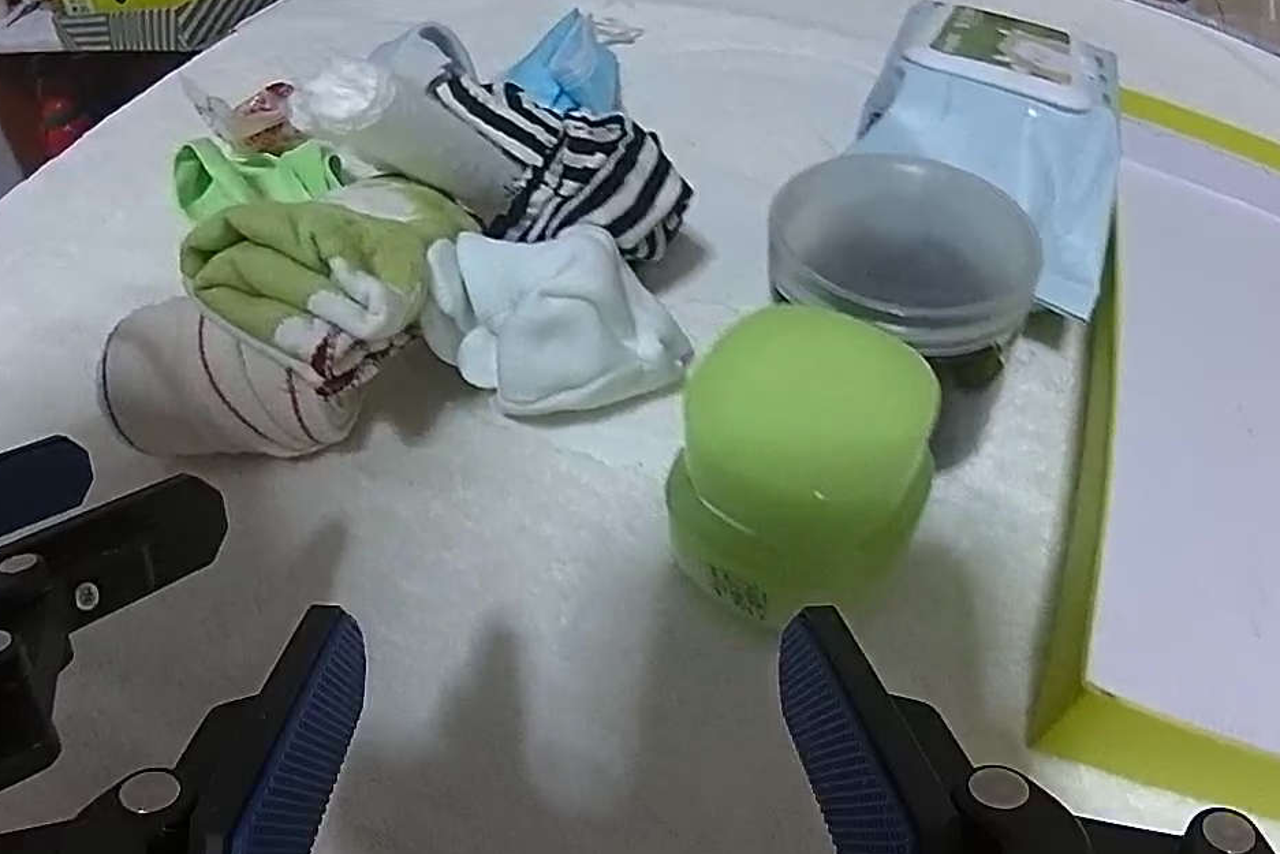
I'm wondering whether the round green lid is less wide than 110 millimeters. yes
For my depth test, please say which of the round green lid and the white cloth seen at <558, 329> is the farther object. white cloth
